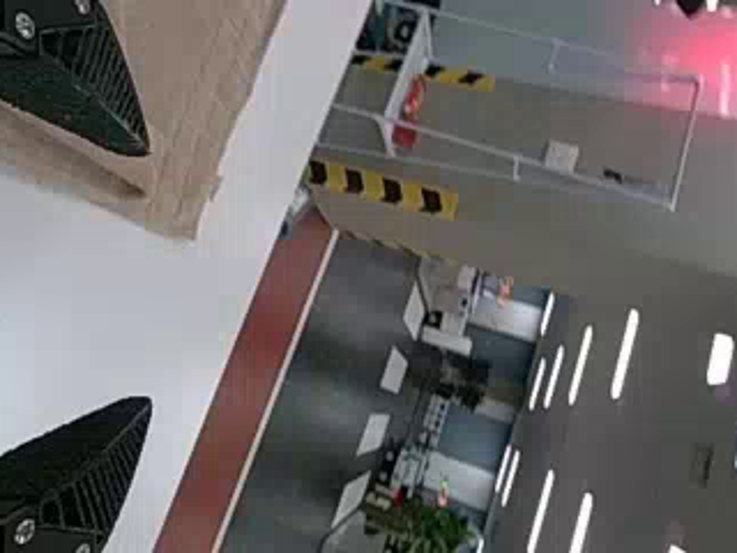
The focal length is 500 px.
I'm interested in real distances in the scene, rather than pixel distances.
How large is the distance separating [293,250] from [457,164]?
997 mm

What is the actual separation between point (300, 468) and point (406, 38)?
10.913 feet

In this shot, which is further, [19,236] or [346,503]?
[346,503]

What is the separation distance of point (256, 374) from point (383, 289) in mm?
2586

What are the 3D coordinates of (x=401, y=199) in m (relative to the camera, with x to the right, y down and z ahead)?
(0.149, -0.355, 2.310)

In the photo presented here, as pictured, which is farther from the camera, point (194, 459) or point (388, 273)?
point (388, 273)

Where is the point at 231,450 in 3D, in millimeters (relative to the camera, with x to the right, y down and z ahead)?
(-754, 953, 2706)

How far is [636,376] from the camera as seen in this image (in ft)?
18.34

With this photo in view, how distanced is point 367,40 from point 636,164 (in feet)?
4.70

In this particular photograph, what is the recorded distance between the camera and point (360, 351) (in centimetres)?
504.4

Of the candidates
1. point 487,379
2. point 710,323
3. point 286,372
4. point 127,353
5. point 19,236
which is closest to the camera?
point 19,236

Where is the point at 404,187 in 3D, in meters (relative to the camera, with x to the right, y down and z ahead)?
(0.160, -0.407, 2.304)

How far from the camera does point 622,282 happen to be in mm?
2370

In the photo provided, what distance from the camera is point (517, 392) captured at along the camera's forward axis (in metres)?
14.11

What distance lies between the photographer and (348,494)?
675.8 centimetres

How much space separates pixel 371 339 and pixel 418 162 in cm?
328.9

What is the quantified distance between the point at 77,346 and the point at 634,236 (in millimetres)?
2140

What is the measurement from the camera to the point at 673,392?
4.44 meters

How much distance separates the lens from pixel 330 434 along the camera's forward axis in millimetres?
4820

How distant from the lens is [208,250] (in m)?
0.48

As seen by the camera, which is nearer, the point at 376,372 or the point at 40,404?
the point at 40,404

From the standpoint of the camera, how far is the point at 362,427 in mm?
6335

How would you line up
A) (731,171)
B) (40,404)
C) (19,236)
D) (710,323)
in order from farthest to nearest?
(710,323), (731,171), (40,404), (19,236)
